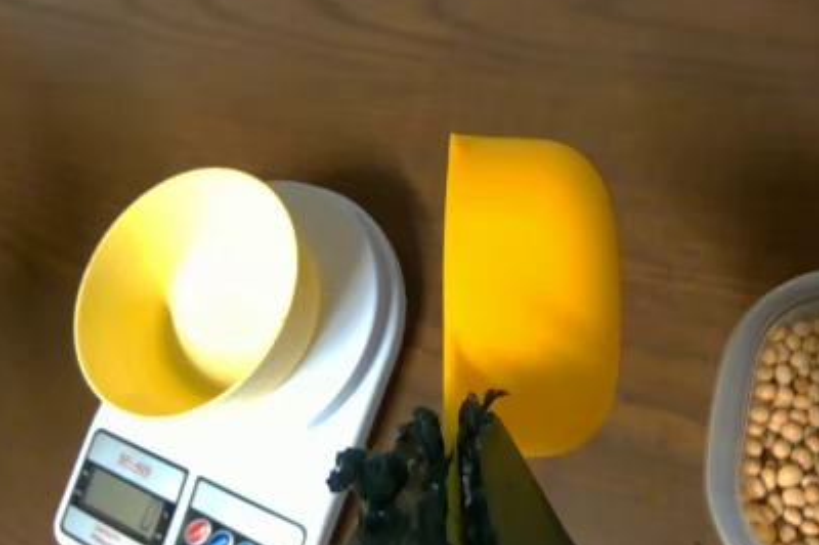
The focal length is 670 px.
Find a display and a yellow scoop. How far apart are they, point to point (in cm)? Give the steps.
Display: pixel (113, 496), depth ~ 34.3 cm
Yellow scoop: pixel (531, 246), depth ~ 11.2 cm
Gap in the image plane ~ 22.6 cm
Depth gap = 34.3 - 11.2 = 23.1 cm
Distance = sqrt(gap in the image plane**2 + depth gap**2) = sqrt(22.6**2 + 23.1**2) = 32.3 cm
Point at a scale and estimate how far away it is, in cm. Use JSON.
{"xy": [199, 505], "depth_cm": 32.5}
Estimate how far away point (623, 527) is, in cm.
28.4
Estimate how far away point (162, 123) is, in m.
0.471
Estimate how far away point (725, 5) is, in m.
0.372
